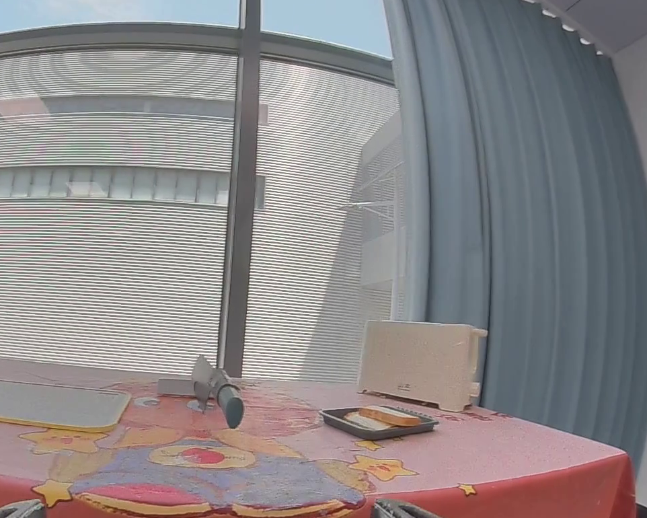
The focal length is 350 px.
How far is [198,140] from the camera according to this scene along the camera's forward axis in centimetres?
121.6

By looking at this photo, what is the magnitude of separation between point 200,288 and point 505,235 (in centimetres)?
113.5

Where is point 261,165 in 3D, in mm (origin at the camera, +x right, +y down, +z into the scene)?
(-205, -331, 1247)

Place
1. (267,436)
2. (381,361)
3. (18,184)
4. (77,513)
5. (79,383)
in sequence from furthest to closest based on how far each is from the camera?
(18,184) → (381,361) → (79,383) → (267,436) → (77,513)

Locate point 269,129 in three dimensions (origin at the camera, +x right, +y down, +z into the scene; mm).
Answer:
(-175, -475, 1284)

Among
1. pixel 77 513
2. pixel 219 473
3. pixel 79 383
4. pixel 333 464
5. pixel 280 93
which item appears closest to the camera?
pixel 77 513

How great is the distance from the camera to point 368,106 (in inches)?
56.96

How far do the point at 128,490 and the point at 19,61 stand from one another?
1.724 meters

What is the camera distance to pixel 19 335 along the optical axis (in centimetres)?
88.3

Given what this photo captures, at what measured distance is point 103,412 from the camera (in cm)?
32.9

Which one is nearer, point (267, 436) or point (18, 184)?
point (267, 436)

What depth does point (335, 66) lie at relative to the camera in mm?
1443

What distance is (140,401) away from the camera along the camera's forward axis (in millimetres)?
427

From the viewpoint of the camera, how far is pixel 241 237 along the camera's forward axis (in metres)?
1.112

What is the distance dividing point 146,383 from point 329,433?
0.367m

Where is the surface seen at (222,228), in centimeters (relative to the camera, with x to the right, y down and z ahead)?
(-33.6, -11.2, 119.0)

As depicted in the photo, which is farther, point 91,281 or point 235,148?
point 235,148

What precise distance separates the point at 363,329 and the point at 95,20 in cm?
164.7

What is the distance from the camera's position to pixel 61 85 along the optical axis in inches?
42.76

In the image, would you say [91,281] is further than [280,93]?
No

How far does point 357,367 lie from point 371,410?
80.7 centimetres

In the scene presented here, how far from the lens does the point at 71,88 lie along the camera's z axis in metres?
1.098

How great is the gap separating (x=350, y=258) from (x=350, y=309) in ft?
0.581
